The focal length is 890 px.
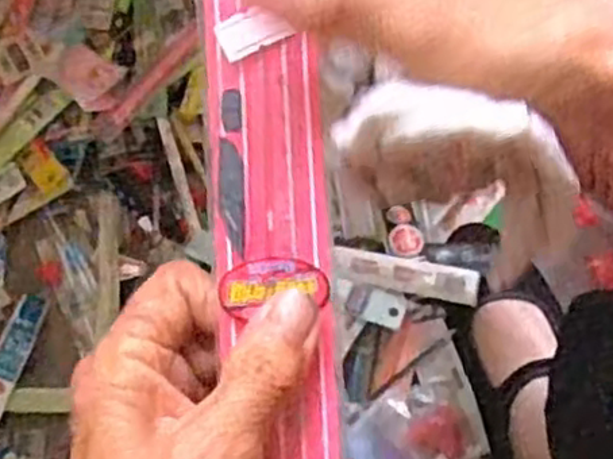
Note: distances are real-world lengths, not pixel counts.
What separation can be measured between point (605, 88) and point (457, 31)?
0.130 ft

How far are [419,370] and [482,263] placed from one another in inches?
3.83

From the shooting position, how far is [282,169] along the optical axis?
0.878ft

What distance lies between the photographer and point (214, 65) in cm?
26.6

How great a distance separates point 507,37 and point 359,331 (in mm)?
481

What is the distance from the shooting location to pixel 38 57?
2.499ft

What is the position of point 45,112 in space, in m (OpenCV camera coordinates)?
(-0.226, -0.101, 0.757)

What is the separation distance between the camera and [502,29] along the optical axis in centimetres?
22.5

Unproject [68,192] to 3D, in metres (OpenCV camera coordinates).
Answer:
(-0.203, -0.032, 0.749)

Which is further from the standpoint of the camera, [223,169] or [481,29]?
[223,169]

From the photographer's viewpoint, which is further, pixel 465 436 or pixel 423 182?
pixel 465 436

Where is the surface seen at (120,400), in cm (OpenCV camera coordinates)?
(-5.1, 4.7, 24.5)

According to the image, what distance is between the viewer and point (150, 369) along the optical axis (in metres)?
0.252

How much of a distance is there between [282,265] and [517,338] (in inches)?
17.38

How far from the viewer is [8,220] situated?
0.740 metres

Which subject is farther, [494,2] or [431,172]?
[431,172]

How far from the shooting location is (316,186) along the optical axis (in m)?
0.268

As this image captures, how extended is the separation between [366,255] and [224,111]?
44.2 centimetres

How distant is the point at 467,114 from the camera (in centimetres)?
22.4

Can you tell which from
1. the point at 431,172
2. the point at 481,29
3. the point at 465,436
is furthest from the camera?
the point at 465,436

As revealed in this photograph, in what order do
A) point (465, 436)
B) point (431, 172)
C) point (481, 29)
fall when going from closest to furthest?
point (481, 29) → point (431, 172) → point (465, 436)

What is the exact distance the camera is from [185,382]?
268 millimetres
